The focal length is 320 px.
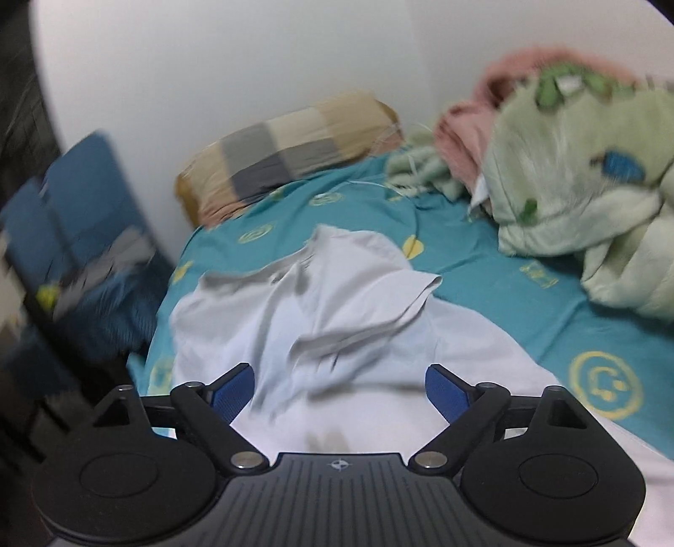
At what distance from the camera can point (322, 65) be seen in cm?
95.9

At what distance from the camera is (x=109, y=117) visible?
0.814 meters

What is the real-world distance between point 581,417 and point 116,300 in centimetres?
99.3

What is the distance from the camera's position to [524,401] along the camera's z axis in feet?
0.267

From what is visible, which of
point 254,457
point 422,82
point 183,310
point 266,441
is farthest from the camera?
point 422,82

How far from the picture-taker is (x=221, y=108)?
37.21 inches

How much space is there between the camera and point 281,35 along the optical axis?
0.860 metres

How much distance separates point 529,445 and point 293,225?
601 millimetres

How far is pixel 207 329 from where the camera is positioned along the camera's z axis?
1.101 feet

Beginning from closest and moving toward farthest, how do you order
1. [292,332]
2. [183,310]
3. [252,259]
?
[292,332]
[183,310]
[252,259]

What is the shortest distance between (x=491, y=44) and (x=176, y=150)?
1.177 meters

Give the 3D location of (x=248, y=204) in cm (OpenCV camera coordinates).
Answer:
(-24.6, -24.2, 80.1)

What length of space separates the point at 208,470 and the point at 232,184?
89.7cm

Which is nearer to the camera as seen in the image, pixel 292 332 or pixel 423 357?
pixel 423 357

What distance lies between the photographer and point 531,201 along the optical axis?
337mm

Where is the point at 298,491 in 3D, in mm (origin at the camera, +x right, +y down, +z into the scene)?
(-8, 39, 52)

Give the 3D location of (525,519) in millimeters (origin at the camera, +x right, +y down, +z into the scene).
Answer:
(34, 41, 38)

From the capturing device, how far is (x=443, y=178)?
57.9cm

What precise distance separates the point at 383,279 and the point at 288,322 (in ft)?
0.353

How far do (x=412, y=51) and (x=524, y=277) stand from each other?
3.976ft

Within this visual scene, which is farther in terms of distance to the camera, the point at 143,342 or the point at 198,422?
the point at 143,342

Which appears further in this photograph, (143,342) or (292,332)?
(143,342)

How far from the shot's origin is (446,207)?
547 millimetres
